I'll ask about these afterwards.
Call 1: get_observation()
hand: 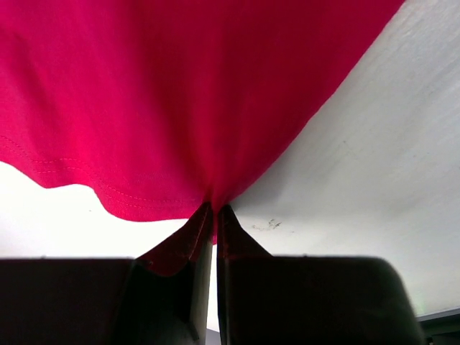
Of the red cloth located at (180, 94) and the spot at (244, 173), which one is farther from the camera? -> the spot at (244, 173)
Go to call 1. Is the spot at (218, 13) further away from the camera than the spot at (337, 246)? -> no
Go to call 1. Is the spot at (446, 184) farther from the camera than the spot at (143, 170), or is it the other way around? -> the spot at (143, 170)
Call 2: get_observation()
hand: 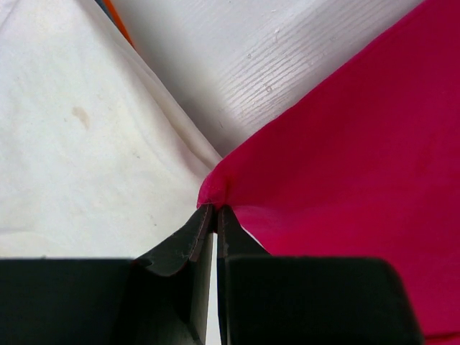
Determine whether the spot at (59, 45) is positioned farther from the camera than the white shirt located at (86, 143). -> no
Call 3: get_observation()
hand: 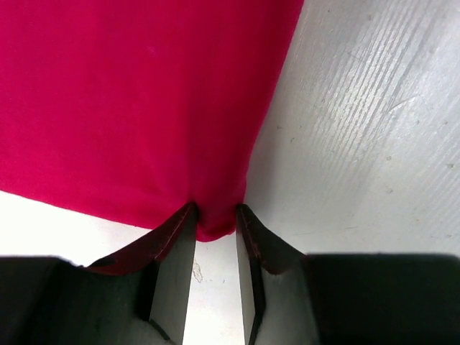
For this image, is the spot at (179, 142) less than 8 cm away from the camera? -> no
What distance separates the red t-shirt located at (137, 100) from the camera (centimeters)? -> 13.0 cm
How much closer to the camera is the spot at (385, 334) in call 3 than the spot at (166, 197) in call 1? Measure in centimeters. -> 11.4 cm
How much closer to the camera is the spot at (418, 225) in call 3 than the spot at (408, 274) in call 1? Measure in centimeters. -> 2.4 cm
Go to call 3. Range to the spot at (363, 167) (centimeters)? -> 12.6 cm
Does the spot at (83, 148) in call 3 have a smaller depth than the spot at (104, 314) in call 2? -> no
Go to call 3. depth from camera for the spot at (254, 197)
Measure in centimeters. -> 14.5 cm
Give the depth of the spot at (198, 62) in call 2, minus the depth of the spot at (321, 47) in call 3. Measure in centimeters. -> 12.2 cm
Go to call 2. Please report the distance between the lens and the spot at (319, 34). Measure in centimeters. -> 19.6 cm
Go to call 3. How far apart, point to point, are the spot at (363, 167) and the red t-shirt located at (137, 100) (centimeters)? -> 10.8 cm
